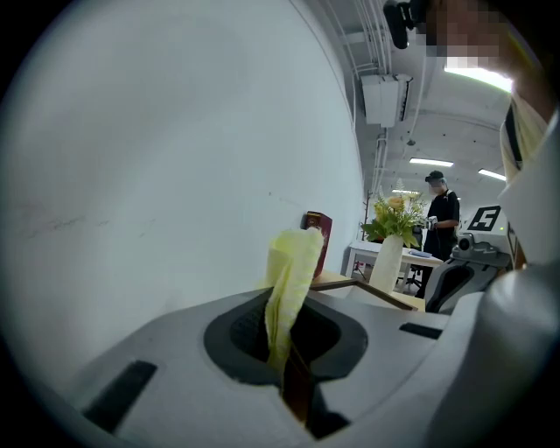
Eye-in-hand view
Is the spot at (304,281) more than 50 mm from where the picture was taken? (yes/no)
yes

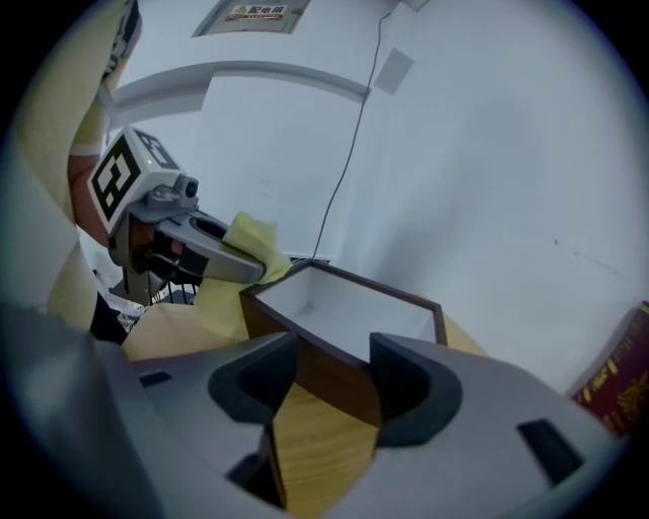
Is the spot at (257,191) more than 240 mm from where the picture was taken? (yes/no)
yes

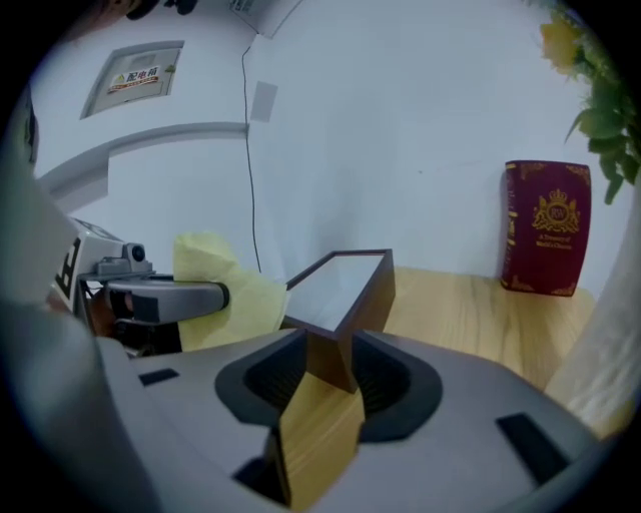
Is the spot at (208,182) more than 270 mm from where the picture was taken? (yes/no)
yes

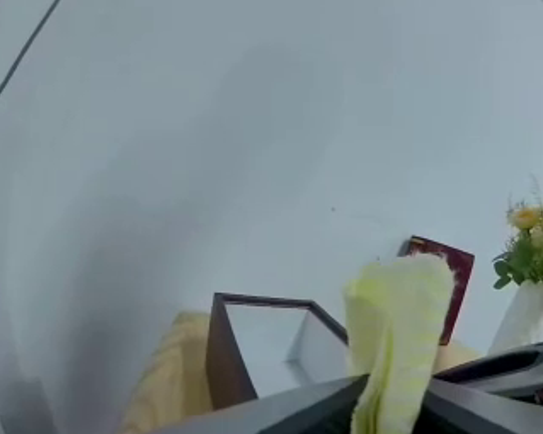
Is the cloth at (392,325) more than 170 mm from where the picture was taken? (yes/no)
no

